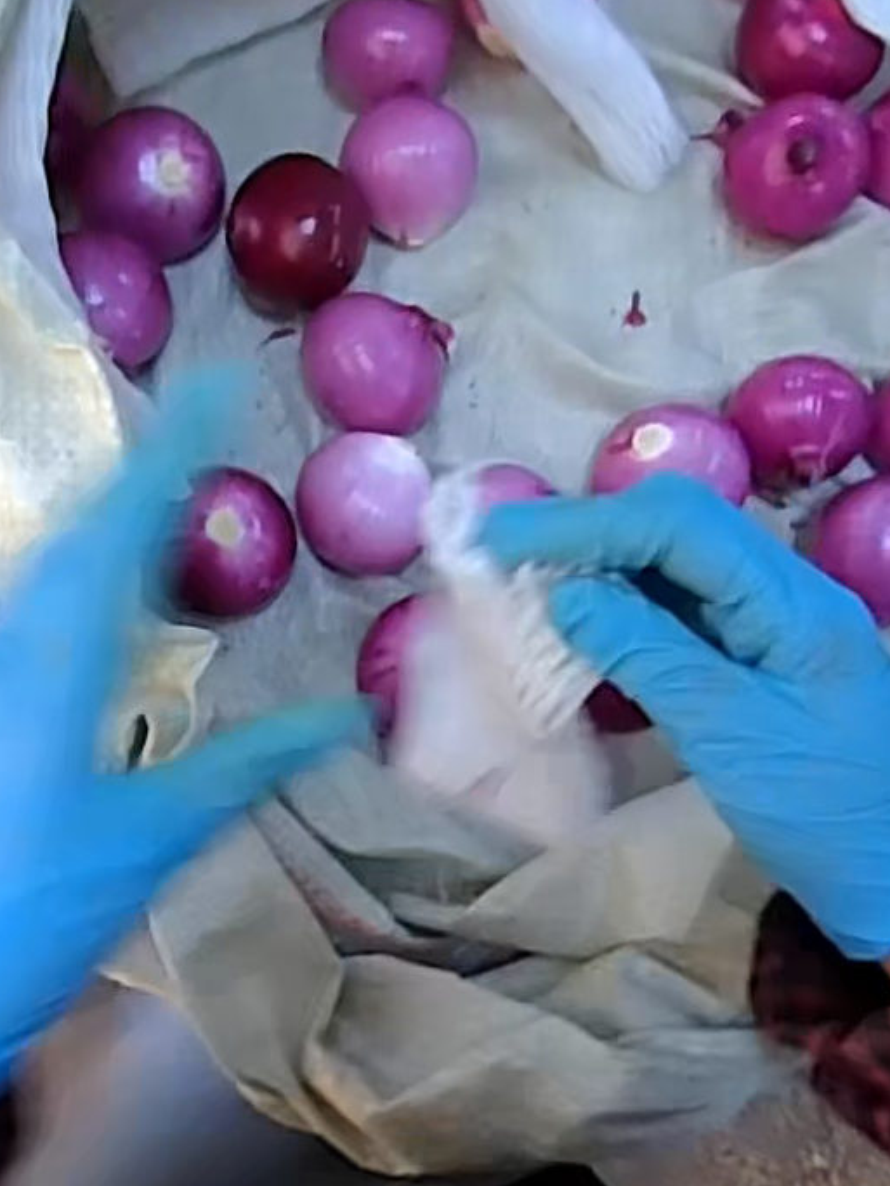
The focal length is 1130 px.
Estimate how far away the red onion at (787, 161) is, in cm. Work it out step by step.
Endpoints: (797, 95), (797, 246)
Physical size ≈ 7.4 cm
Size in pixels = 246 - 95 = 151 px
Depth = focal length · physical size / size in pixels = 1130 · 7.4 / 151 = 55.4 cm
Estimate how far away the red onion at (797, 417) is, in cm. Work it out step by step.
Endpoints: (723, 410), (872, 410)
Physical size ≈ 7.0 cm
Size in pixels = 872 - 723 = 149 px
Depth = focal length · physical size / size in pixels = 1130 · 7.0 / 149 = 53.1 cm
